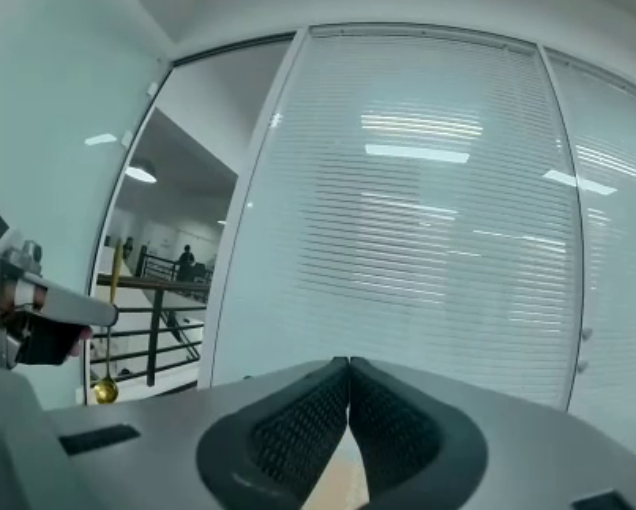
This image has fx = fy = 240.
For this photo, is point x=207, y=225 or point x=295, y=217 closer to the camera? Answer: point x=295, y=217
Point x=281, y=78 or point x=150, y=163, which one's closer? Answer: point x=281, y=78
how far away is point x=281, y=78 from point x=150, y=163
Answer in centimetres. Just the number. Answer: 270.5
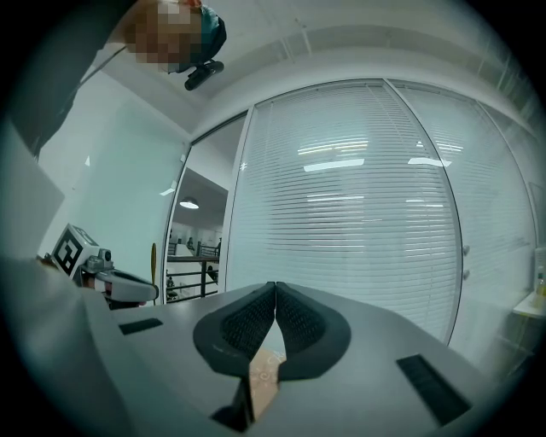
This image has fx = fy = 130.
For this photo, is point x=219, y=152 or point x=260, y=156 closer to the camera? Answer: point x=260, y=156
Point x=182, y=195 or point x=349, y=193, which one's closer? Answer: point x=349, y=193
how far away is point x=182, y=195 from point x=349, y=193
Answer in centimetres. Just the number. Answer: 324.8
